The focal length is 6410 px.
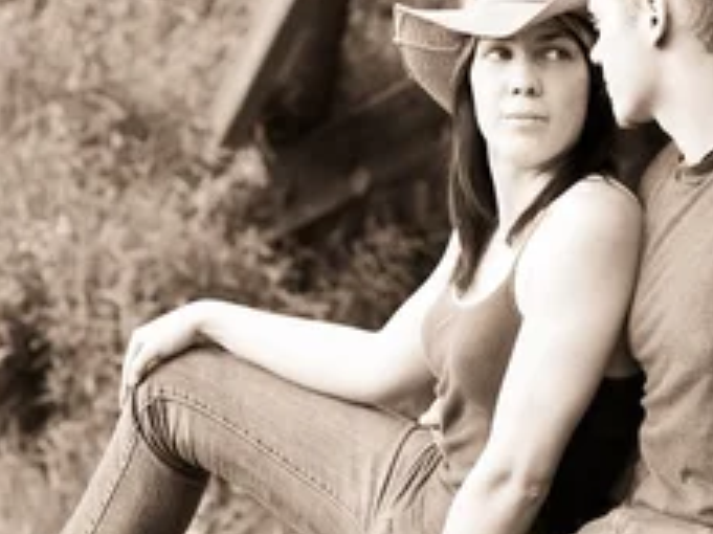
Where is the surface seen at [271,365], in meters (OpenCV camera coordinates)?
(-0.11, 0.12, 8.00)

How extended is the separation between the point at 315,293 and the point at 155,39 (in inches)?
96.1

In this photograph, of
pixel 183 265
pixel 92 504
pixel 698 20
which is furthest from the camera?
pixel 183 265

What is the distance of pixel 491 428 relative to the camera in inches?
283

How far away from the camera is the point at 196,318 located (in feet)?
26.5

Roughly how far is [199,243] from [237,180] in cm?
23

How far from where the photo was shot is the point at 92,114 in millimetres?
18394

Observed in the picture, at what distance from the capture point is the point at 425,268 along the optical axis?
676 inches

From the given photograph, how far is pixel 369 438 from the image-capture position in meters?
7.76

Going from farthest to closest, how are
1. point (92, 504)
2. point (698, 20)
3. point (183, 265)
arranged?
point (183, 265), point (92, 504), point (698, 20)

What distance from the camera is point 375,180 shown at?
17000 mm

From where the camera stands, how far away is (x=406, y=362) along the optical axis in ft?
26.0

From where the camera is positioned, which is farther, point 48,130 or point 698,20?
point 48,130

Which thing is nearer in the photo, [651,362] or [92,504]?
[651,362]

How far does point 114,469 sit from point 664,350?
168 centimetres

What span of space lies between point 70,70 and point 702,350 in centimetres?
1274

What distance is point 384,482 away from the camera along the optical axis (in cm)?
757

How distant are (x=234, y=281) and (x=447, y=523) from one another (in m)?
10.0

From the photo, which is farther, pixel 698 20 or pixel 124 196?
pixel 124 196

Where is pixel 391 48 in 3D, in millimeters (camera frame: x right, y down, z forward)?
(99, -627, 18406)

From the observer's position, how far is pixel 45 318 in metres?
17.1

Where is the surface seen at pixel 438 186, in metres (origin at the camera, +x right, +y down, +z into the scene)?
(0.22, -0.22, 17.51)

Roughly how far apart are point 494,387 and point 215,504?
317 inches
